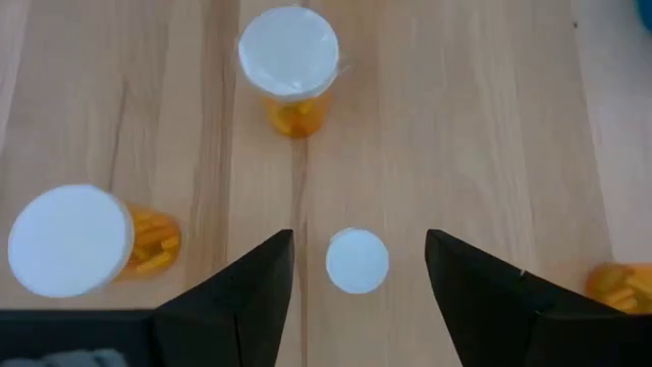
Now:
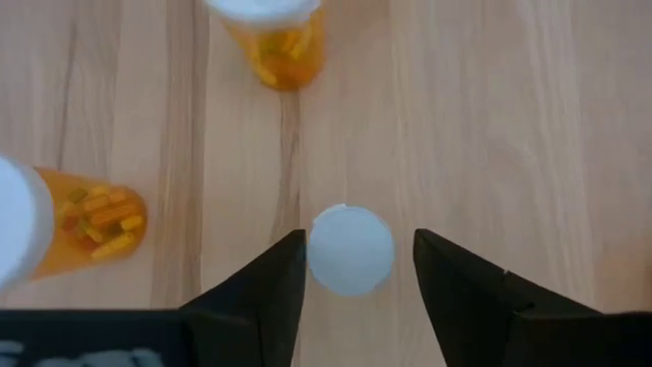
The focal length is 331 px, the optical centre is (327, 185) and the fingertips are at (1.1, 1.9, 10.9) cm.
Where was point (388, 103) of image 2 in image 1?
[377, 149]
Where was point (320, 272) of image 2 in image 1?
[334, 275]
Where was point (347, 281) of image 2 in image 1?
[354, 282]
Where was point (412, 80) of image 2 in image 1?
[395, 131]
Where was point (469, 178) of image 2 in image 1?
[441, 207]
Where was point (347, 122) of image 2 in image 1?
[346, 164]
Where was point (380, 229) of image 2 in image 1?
[378, 245]
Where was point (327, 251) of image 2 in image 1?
[339, 260]
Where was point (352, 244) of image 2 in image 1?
[357, 254]
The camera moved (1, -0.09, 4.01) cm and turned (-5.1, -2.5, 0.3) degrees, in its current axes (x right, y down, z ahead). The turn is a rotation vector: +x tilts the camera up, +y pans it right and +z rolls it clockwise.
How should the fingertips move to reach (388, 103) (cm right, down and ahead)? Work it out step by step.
Same point in image 1: (377, 149)
Lens distortion: small
Without the rotation = (377, 149) rotated by (5.1, 2.5, -0.3) degrees = (392, 118)
Shift in y = 118 - 103 = 15 px
Pixels from centre = 118 - 185 = -67 px
Depth = (focal length × move down - pixels from centre × move ahead) / shift = (331 × (-0.09) - (-67) × 4.01) / 15 = (-29.79 - (-268.67)) / 15 = 238.88 / 15 = 15.9 cm
Right of the camera = (x - centre x) × depth / focal length = (388 - 327) × 15.9 / 331 = 2.9 cm
Down from the camera = (y - centre y) × depth / focal length = (103 - 185) × 15.9 / 331 = -3.9 cm
From the fingertips = (right, down, depth) - fingertips = (2.9, -3.9, 15.9) - (1.1, 1.9, 10.9) = (1.8, -5.8, 5.0) cm
Between the fingers? no
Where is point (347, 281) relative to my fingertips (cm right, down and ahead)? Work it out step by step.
Same point in image 1: (354, 282)
Lens distortion: small
Without the rotation = (354, 282) rotated by (5.1, 2.5, -0.3) degrees = (368, 251)
Shift in y = 251 - 281 = -30 px
Pixels from centre = 251 - 185 = 66 px
Depth = (focal length × move down - pixels from centre × move ahead) / shift = (331 × (-0.09) - 66 × 4.01) / (-30) = (-29.79 - 264.66) / (-30) = -294.45 / (-30) = 9.8 cm
Right of the camera = (x - centre x) × depth / focal length = (347 - 327) × 9.8 / 331 = 0.6 cm
Down from the camera = (y - centre y) × depth / focal length = (281 - 185) × 9.8 / 331 = 2.8 cm
From the fingertips = (right, down, depth) - fingertips = (0.6, 2.8, 9.8) - (1.1, 1.9, 10.9) = (-0.5, 0.9, -1.1) cm
Between the fingers? yes
